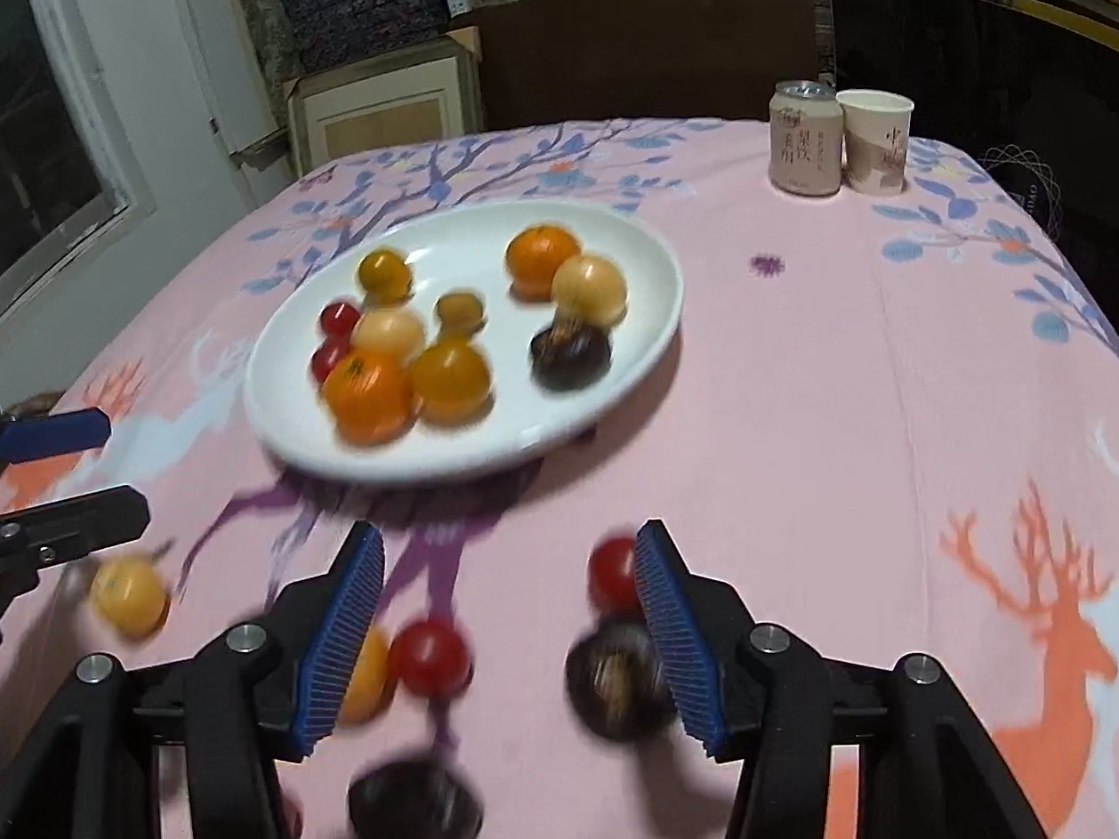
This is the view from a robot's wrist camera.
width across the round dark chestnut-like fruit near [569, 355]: 39 millimetres.
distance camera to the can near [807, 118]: 350 millimetres.
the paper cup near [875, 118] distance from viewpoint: 331 millimetres.
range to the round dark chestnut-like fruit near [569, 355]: 259 millimetres.
